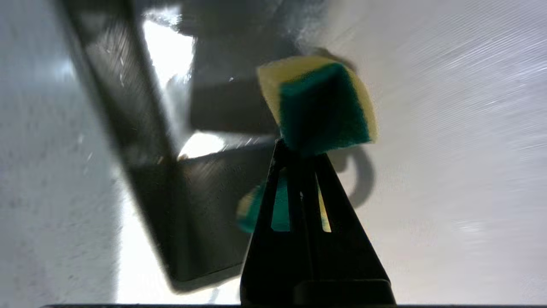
the surface at <116, 136> depth from viewpoint = 18 cm
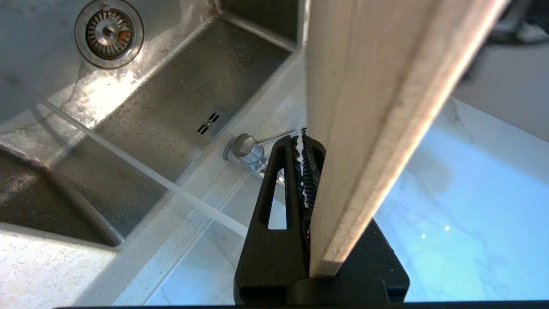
the surface at <208, 30> depth from viewpoint = 61 cm
